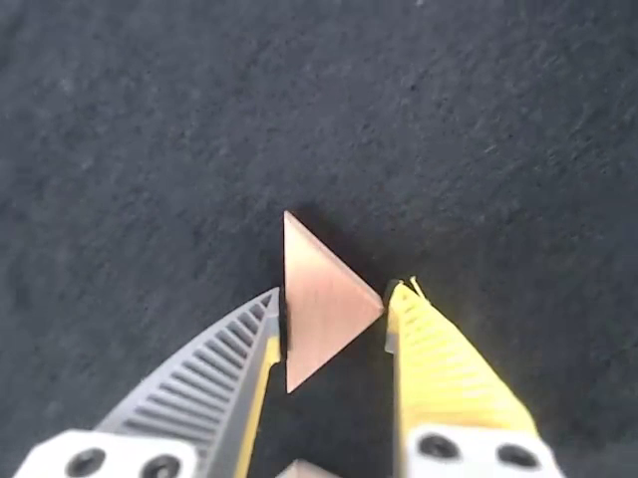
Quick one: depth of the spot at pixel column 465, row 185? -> 4.6in.
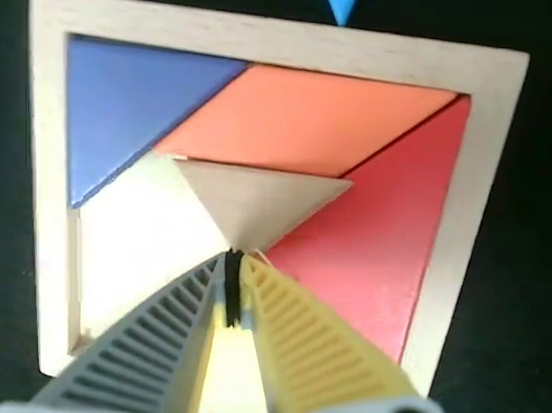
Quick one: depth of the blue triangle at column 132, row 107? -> 4.9in.
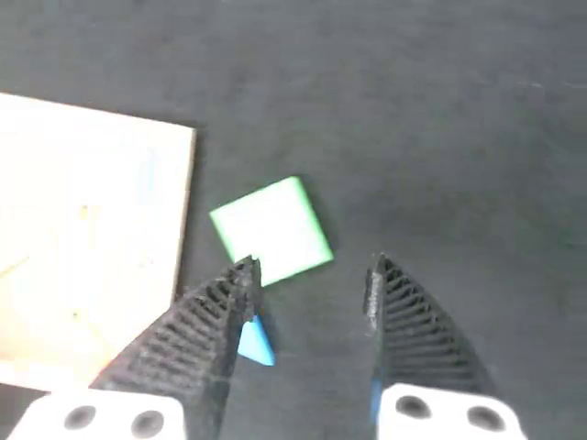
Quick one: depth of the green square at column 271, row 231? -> 6.4in.
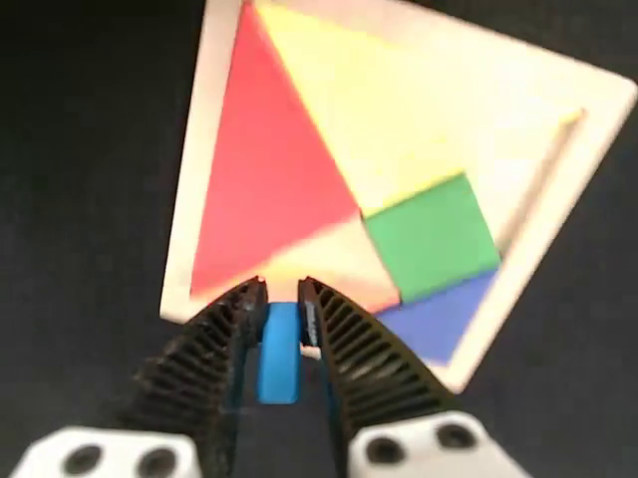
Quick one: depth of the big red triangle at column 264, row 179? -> 5.7in.
